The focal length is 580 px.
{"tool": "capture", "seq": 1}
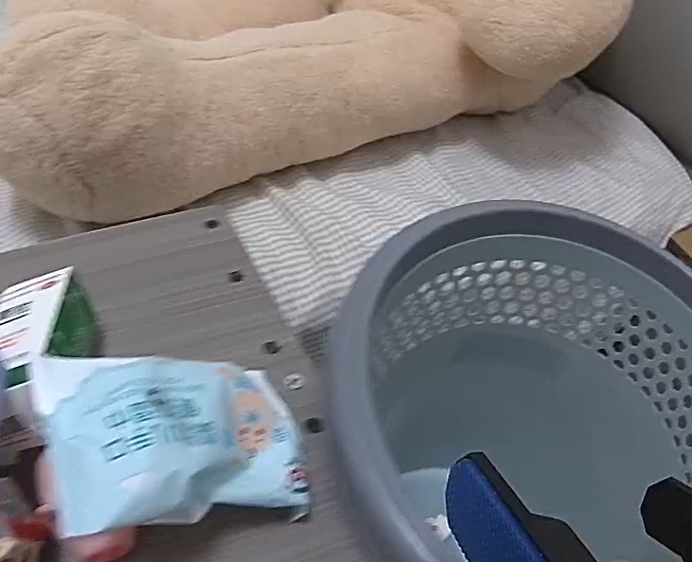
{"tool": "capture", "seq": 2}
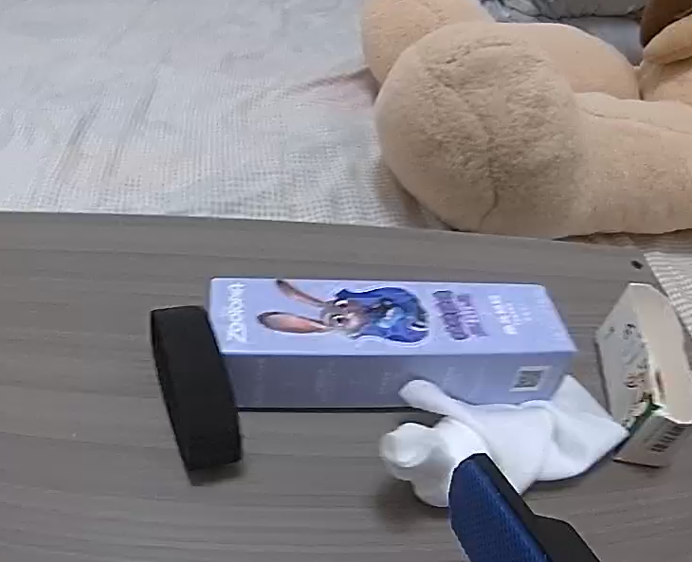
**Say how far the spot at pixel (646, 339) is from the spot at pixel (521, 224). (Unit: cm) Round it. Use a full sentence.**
The distance of the spot at pixel (646, 339) from the spot at pixel (521, 224) is about 23 cm.

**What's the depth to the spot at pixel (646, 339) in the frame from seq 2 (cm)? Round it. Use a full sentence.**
Looking through the camera, the spot at pixel (646, 339) in the frame from seq 2 is about 24 cm away.

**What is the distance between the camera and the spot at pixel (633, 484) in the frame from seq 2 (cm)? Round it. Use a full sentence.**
The image puts the spot at pixel (633, 484) in the frame from seq 2 at a depth of 22 cm.

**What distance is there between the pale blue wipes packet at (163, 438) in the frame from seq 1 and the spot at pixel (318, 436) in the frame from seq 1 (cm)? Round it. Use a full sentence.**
A string stretched from the pale blue wipes packet at (163, 438) in the frame from seq 1 to the spot at pixel (318, 436) in the frame from seq 1 would measure 9 cm.

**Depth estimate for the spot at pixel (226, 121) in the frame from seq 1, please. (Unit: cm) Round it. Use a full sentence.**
The spot at pixel (226, 121) in the frame from seq 1 appears at a camera distance of 46 cm.

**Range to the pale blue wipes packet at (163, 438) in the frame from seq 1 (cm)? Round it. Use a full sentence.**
The image puts the pale blue wipes packet at (163, 438) in the frame from seq 1 at a depth of 16 cm.

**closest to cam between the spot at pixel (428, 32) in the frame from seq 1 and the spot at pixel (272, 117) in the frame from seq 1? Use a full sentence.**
Checking the spot at pixel (428, 32) in the frame from seq 1 against the spot at pixel (272, 117) in the frame from seq 1, the one with less depth is the spot at pixel (272, 117) in the frame from seq 1.

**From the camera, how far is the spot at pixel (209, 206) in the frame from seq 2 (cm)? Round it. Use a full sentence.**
The image puts the spot at pixel (209, 206) in the frame from seq 2 at a depth of 49 cm.

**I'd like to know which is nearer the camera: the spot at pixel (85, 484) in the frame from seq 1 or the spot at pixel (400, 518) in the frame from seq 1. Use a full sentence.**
Of the spot at pixel (85, 484) in the frame from seq 1 and the spot at pixel (400, 518) in the frame from seq 1, the one in front from the camera's view is the spot at pixel (85, 484) in the frame from seq 1.

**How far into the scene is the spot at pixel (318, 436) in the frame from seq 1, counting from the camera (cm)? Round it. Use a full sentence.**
The depth of the spot at pixel (318, 436) in the frame from seq 1 is 24 cm.

